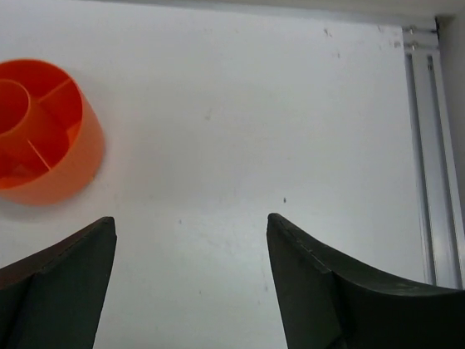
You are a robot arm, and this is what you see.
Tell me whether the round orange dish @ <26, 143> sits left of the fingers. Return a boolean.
True
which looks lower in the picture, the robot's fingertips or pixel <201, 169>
In the picture, the robot's fingertips appear lower than pixel <201, 169>.
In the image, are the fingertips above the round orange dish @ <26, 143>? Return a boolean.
False.
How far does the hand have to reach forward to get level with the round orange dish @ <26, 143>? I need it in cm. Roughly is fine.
Looks like 15 cm.
